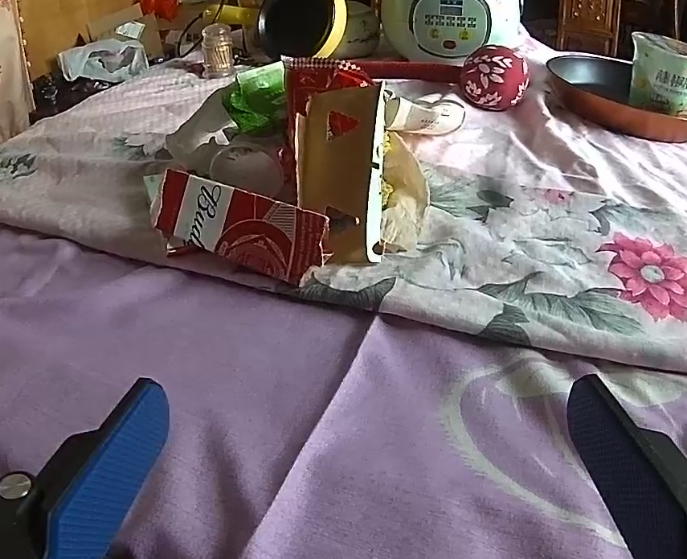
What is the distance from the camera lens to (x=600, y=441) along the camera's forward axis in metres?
0.094

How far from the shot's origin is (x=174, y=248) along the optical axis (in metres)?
0.307

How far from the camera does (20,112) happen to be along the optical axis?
5.440ft

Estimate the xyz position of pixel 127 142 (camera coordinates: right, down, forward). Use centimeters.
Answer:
(-22.6, -13.7, 46.4)

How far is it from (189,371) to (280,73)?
0.238 metres

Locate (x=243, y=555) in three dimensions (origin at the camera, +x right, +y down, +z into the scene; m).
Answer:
(-0.038, 0.104, 0.163)

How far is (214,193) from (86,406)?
0.475 ft

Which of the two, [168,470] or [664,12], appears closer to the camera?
[168,470]

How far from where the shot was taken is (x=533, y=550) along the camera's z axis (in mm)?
161

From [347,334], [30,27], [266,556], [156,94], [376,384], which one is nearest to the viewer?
[266,556]

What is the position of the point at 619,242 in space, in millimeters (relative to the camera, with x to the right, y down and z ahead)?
(201, -24, 322)

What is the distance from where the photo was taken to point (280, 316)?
0.276 meters

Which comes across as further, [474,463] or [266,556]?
[474,463]

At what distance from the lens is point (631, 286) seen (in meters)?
0.280

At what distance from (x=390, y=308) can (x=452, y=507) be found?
0.120m

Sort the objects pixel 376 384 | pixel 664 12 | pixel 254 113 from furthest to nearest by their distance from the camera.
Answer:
1. pixel 664 12
2. pixel 254 113
3. pixel 376 384

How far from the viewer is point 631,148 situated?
0.468 metres

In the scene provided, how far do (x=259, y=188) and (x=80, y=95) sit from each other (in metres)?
1.920

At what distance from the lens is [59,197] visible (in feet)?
1.260

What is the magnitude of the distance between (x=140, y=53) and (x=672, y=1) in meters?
2.044

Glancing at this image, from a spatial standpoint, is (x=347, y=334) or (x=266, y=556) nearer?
(x=266, y=556)

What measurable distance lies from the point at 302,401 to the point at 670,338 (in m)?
0.210

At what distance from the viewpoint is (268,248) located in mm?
288
